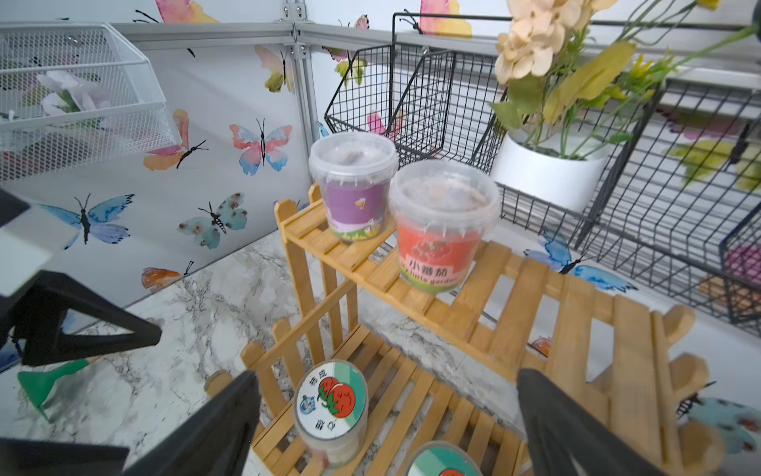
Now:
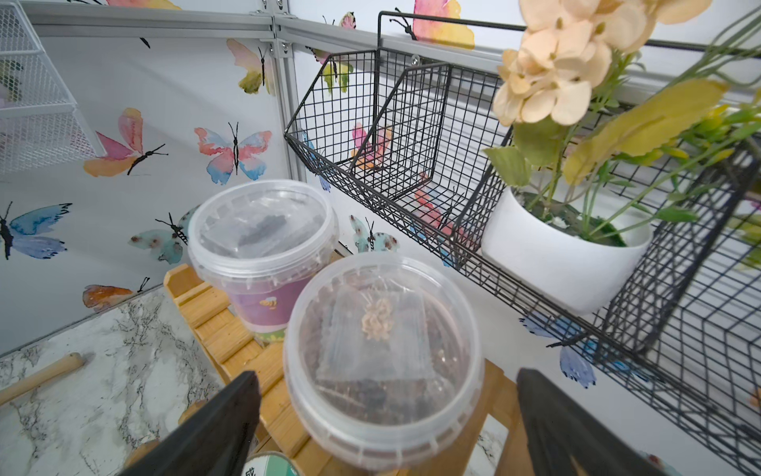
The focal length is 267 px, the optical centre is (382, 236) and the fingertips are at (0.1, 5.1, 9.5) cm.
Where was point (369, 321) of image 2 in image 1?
[432, 194]
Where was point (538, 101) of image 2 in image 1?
[523, 64]
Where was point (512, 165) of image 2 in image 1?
[509, 114]
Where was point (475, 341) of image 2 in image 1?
[493, 190]
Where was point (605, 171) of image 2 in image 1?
[571, 115]
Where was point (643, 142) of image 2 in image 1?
[594, 88]
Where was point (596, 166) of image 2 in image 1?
[565, 108]
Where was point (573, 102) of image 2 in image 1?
[543, 61]
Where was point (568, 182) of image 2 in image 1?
[548, 121]
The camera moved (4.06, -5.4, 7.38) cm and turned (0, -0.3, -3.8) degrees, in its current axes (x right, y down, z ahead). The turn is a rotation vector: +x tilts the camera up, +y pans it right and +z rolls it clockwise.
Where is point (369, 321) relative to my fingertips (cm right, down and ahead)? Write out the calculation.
Same point in image 1: (432, 194)
Lens distortion: small, but non-square pixels can throw off triangulation
Depth by eye ≈ 9.8 cm
Right of the camera ≈ -0.5 cm
Down from the camera ≈ 2.9 cm
Offset = (right, down, depth) - fingertips = (-0.5, 2.9, 9.8) - (0.1, 5.1, 9.5) = (-0.6, -2.2, 0.3) cm
Would the fingertips close on that exact spot? maybe
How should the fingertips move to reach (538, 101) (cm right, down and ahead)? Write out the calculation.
Same point in image 1: (523, 64)
Lens distortion: small, but non-square pixels can throw off triangulation
Depth by eye ≈ 12.6 cm
Right of the camera ≈ 7.4 cm
Down from the camera ≈ -5.9 cm
Offset = (right, down, depth) - fingertips = (7.4, -5.9, 12.6) - (0.1, 5.1, 9.5) = (7.3, -11.0, 3.1) cm
Would the fingertips close on that exact spot? no
